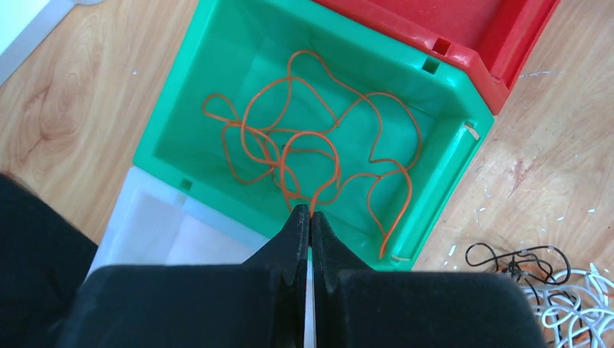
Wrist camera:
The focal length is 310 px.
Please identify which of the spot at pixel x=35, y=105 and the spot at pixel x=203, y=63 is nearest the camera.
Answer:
the spot at pixel x=203, y=63
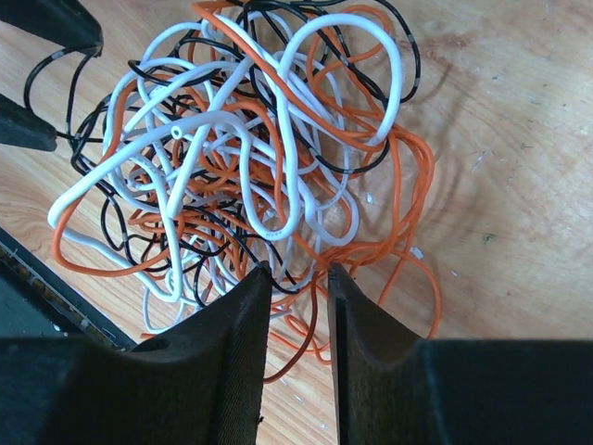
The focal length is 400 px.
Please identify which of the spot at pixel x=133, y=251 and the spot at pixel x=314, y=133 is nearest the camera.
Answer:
the spot at pixel x=314, y=133
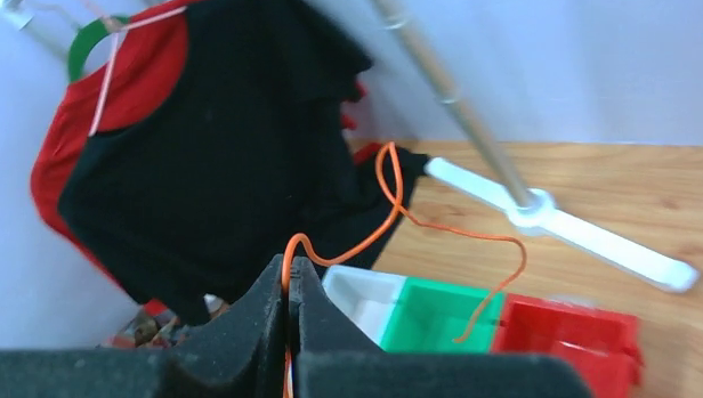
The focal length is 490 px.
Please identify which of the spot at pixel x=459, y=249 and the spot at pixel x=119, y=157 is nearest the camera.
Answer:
the spot at pixel x=119, y=157
